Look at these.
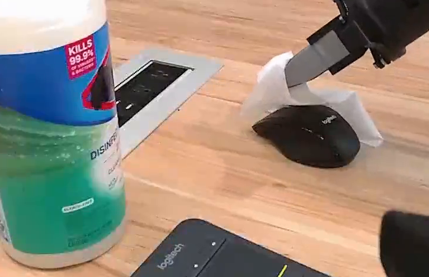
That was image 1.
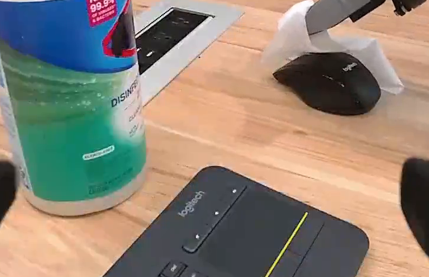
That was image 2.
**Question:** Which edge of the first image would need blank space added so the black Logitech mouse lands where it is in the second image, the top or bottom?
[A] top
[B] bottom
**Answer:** B

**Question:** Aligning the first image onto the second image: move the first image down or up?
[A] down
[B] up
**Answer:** B

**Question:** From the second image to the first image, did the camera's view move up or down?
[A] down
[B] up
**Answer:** B

